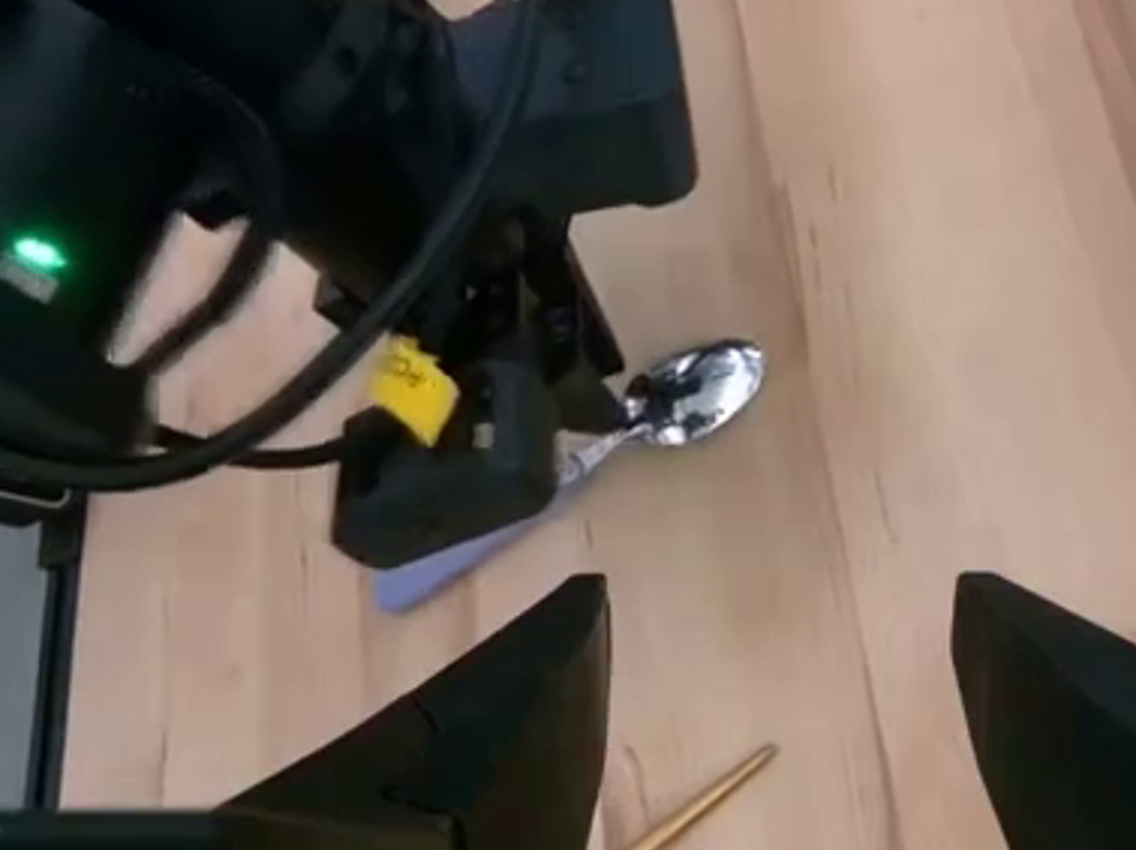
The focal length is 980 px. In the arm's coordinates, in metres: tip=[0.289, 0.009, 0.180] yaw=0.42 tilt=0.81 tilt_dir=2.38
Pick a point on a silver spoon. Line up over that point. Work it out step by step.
Silver spoon: pixel (695, 388)
Spot straight below the gripper: (990, 735)
Gap right in the picture ≈ -0.087 m
Gap up in the picture ≈ 0.118 m
Picture right, in the arm's axes = (cos(yaw), sin(yaw)) = (cos(0.42), sin(0.42)) = (0.913, 0.408)
Picture up, in the arm's axes = (-sin(yaw), cos(yaw)) = (-0.408, 0.913)
Move = gap right · picture right + gap up · picture up = -0.087 · (0.913, 0.408) + 0.118 · (-0.408, 0.913) = (-0.128, 0.072) m
Goal = tip + move = (0.289, 0.009) + (-0.128, 0.072) = (0.161, 0.081) m
Length of the move = √((-0.128)² + 0.072²) = 0.147 m
Lined up already (within 0.02 m)? 0.147 ≥ 0.02, so no
